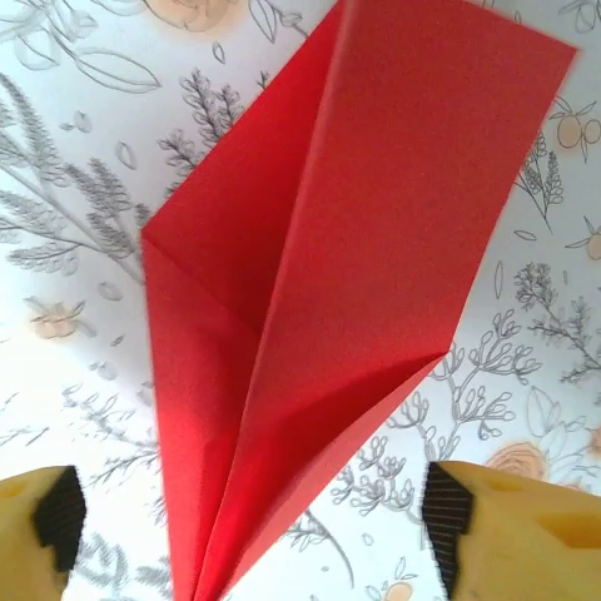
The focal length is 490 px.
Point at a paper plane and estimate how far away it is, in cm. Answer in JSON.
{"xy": [327, 276], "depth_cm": 13.6}
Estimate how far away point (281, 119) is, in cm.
13.7
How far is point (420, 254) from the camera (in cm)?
15.0
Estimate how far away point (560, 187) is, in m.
0.176
